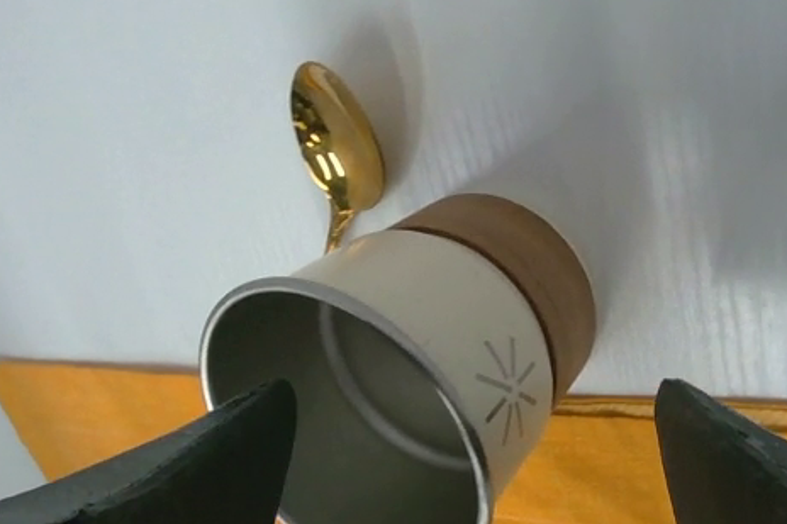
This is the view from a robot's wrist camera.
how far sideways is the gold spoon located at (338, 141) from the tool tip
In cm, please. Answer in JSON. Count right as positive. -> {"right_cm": -4.0}
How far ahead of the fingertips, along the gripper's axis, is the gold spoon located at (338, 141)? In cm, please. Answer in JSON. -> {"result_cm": 7.7}
